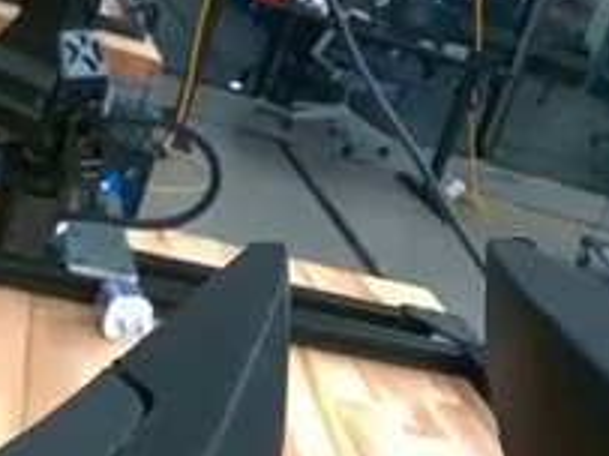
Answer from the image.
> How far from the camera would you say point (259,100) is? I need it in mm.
4608 mm.
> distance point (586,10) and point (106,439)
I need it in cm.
499.8 cm.
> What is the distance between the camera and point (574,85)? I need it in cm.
481.9 cm.
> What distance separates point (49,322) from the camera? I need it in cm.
65.2 cm.
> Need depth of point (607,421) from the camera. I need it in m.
0.075 m.
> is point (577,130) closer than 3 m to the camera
No.
